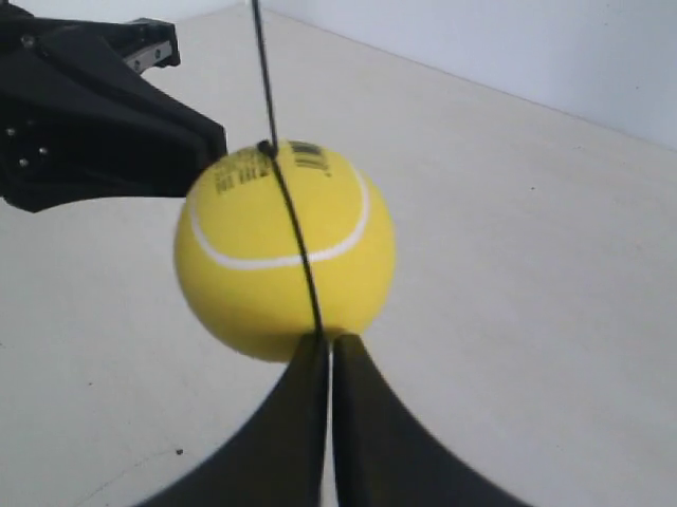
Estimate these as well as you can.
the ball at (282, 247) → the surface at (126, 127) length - 82 millimetres.
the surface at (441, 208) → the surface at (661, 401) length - 211 millimetres.
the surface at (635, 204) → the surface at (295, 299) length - 415 millimetres.
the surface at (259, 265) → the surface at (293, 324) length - 15 millimetres.
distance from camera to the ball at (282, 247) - 109 millimetres.
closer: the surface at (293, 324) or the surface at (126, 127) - The surface at (293, 324).
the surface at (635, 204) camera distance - 435 millimetres.
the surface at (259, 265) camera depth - 109 millimetres.
